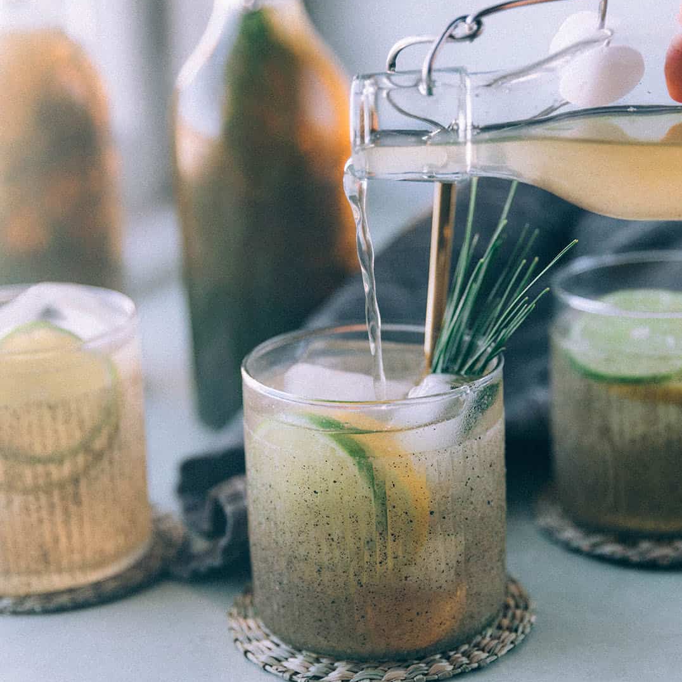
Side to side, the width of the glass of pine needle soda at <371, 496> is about 3.0 inches.
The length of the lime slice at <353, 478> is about 2.2 inches.
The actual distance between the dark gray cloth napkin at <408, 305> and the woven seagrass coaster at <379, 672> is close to 7.8 inches.
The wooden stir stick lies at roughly 22.0 inches from the camera.
